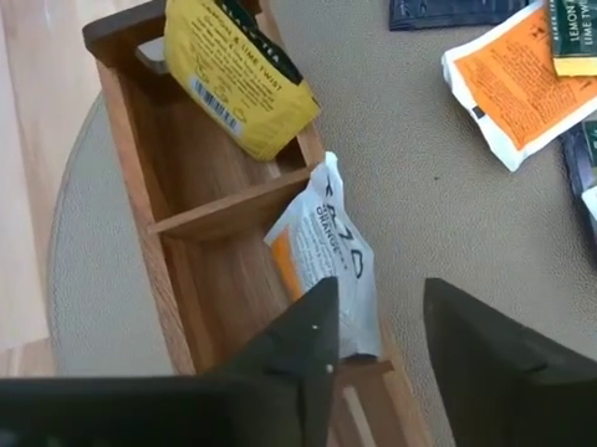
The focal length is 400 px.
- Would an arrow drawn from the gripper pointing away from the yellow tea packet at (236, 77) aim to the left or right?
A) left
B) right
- B
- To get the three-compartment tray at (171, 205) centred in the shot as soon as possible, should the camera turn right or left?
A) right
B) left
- B
